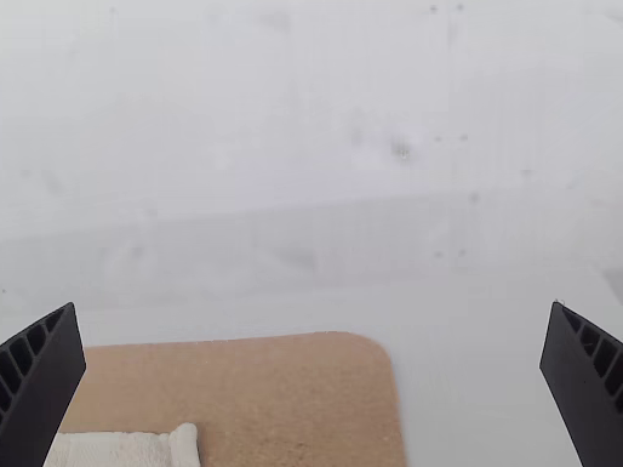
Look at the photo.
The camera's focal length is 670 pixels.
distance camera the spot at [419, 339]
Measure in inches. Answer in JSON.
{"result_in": 17.5}

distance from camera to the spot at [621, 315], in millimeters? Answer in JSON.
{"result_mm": 437}

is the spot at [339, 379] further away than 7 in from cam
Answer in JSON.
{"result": true}

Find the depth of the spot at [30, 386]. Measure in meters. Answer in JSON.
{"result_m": 0.108}

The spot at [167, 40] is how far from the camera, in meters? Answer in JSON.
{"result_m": 0.676}

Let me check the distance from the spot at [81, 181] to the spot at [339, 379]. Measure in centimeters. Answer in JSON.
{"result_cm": 47.5}

